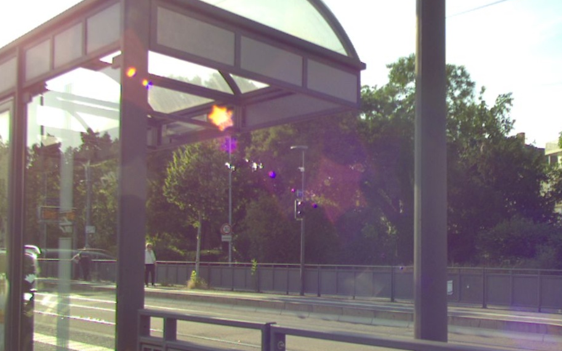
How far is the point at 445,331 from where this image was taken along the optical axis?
460 inches

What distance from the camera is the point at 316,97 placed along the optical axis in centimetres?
478

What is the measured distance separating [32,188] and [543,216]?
28404 mm

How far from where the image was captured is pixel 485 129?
38693mm

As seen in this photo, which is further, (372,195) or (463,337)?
(372,195)

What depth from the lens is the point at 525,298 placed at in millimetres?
13484

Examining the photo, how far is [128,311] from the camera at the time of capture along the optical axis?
17438mm

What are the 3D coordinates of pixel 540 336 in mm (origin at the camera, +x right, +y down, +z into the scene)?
(4606, 2770, 10290)

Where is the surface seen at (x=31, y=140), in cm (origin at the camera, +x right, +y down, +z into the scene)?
(-161, -21, 425)

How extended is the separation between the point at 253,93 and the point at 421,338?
7.72m

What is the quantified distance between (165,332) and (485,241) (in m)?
18.6

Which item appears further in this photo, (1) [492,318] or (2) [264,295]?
(2) [264,295]

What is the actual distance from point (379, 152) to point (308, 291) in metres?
14.2

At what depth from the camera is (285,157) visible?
29.1 meters

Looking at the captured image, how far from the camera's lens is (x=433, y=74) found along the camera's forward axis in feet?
6.78

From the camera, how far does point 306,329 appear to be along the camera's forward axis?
41.7ft

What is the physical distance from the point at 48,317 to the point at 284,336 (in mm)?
7082

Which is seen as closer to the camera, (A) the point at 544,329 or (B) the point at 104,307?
(A) the point at 544,329

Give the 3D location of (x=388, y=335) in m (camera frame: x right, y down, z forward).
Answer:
(2.11, 3.05, 11.70)

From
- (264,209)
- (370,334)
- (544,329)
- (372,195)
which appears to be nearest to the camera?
(544,329)

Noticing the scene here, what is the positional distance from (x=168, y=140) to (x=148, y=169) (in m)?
3.07

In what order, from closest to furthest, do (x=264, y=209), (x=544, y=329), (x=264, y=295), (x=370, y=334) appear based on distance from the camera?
(x=544, y=329) < (x=370, y=334) < (x=264, y=295) < (x=264, y=209)

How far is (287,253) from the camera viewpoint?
31.9m
